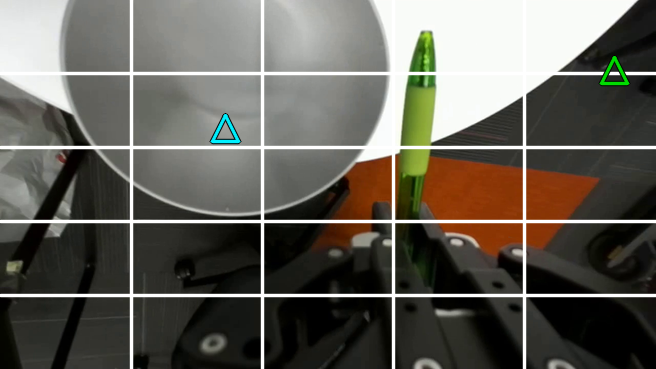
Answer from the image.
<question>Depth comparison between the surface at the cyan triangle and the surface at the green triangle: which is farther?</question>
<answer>surface at the green triangle</answer>
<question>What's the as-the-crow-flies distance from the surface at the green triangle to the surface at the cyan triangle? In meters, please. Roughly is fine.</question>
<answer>1.35</answer>
